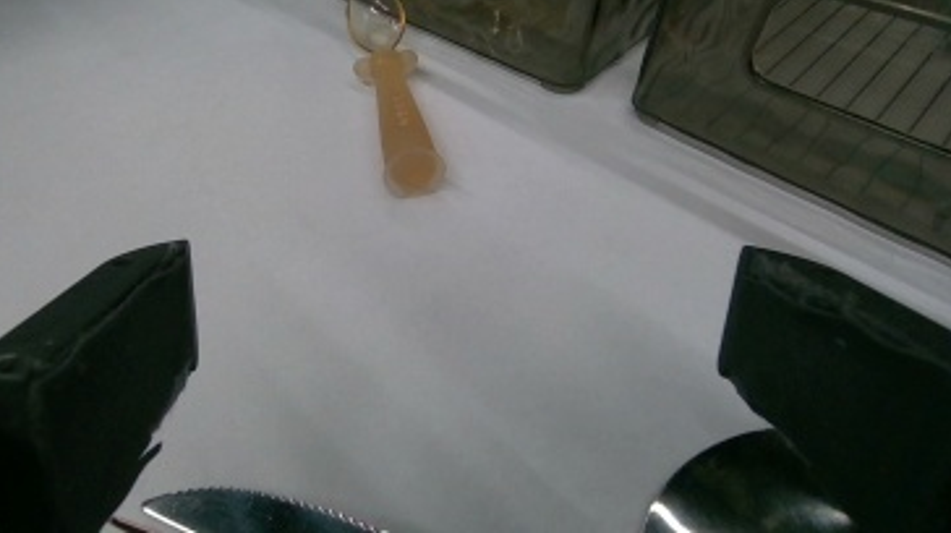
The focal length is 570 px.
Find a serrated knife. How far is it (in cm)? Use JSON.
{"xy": [225, 502], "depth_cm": 12.7}
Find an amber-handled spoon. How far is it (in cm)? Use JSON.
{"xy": [374, 16], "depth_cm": 28.2}
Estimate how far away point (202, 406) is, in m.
0.147
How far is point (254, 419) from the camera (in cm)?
14.4
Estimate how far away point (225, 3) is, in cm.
31.0
